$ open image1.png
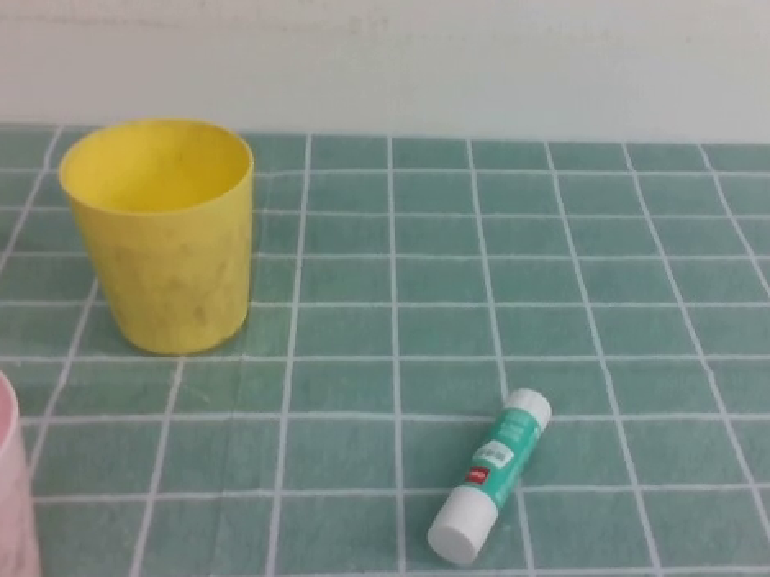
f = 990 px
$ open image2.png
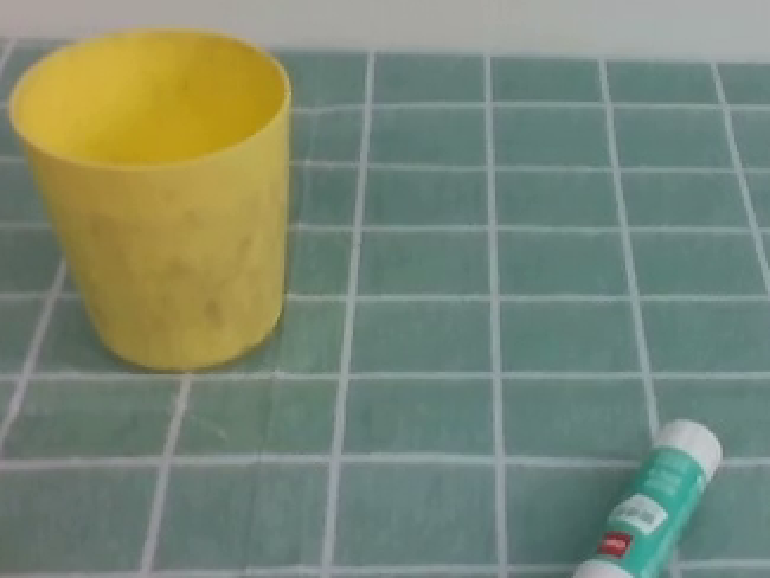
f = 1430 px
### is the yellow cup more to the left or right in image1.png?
left

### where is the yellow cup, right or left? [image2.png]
left

